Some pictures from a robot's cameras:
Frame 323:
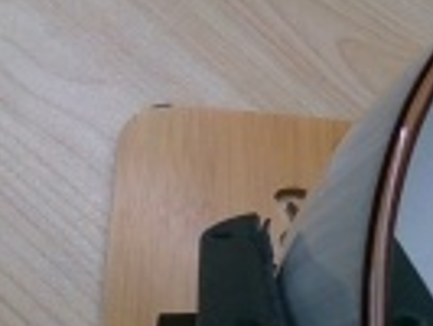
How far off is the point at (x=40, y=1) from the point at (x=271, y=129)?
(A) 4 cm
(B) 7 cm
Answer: B
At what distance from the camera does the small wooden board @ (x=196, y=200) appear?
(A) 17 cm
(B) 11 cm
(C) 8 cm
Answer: A
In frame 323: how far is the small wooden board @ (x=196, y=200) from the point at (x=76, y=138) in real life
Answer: 3 cm
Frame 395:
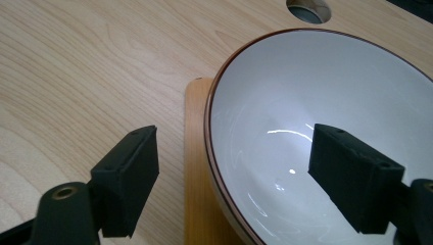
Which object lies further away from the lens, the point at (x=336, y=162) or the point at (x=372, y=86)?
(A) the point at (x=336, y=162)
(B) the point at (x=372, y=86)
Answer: B
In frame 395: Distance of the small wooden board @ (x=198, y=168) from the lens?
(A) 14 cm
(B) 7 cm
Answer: A
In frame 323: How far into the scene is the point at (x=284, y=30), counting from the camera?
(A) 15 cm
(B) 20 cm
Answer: B
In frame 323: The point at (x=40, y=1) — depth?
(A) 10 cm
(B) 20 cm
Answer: B
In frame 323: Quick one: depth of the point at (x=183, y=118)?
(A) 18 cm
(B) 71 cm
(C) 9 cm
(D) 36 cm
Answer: A
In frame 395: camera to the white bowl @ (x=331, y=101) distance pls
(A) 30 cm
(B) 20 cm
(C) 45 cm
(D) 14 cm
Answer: D
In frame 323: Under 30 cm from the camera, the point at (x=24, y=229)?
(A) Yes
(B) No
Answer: A
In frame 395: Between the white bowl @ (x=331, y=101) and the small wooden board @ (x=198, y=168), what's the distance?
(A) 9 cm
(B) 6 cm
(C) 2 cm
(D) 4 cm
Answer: A
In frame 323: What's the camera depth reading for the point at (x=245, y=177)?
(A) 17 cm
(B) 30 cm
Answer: A
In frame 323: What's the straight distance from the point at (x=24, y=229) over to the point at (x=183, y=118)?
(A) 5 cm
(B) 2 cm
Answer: A
